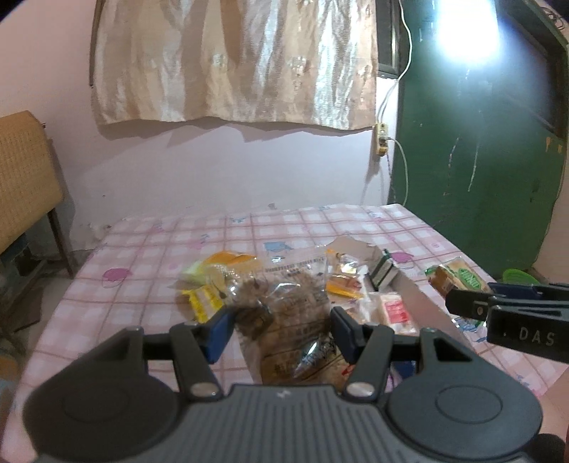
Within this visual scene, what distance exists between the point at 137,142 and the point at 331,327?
3.655 feet

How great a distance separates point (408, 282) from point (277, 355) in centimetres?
32.7

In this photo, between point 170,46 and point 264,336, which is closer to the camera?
point 264,336

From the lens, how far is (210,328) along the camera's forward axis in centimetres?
10.3

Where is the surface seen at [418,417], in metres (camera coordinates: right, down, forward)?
(0.030, 0.038, 0.044)

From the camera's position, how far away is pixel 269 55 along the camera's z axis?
0.842 meters

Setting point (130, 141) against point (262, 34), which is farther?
point (130, 141)

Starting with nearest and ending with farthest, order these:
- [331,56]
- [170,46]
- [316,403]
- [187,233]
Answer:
[316,403] → [187,233] → [170,46] → [331,56]

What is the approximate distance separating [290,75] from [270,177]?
1.513 ft

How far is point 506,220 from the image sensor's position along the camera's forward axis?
0.635 meters

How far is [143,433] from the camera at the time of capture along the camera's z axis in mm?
39

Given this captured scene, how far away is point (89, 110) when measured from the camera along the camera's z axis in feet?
2.533

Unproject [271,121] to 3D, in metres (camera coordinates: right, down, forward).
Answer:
(-0.054, -0.525, 1.013)

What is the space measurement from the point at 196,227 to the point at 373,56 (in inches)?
42.15

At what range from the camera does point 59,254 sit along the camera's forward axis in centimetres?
95.9

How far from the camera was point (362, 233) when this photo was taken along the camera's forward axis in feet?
2.009

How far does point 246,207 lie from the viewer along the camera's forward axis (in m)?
1.181

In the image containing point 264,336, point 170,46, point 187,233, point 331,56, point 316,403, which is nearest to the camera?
point 316,403

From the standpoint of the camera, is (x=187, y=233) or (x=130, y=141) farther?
(x=130, y=141)

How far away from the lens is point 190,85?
843 mm

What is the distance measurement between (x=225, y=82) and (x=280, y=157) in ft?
1.325

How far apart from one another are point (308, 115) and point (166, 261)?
0.849m

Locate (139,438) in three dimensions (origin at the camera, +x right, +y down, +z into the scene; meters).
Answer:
(-0.030, 0.039, 0.038)
